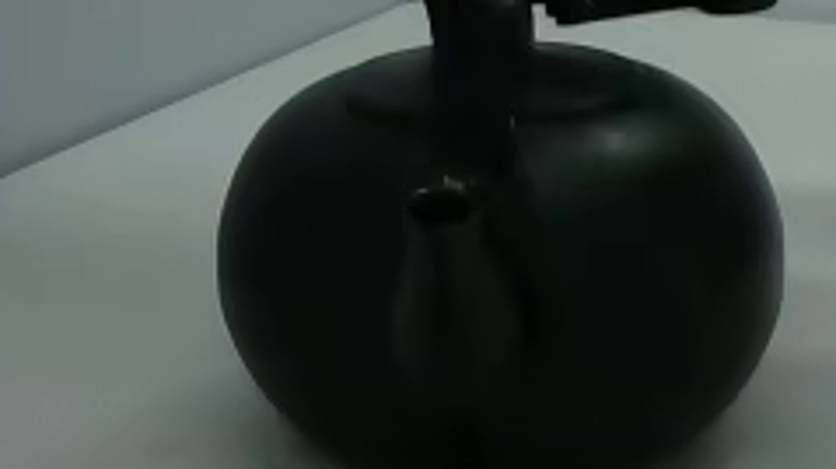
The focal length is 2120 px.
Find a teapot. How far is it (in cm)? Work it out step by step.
Location: (501, 250)
Edge pixels: (256, 379), (619, 56)
Apparent size = √((619 - 256)² + (379 - 56)²) = 486 px
Actual size ≈ 11.4 cm
Distance = focal length · actual size / apparent size = 2120 · 11.4 / 486 = 49.7 cm
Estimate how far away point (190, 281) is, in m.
0.651
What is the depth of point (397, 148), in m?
0.478
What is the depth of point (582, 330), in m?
0.461
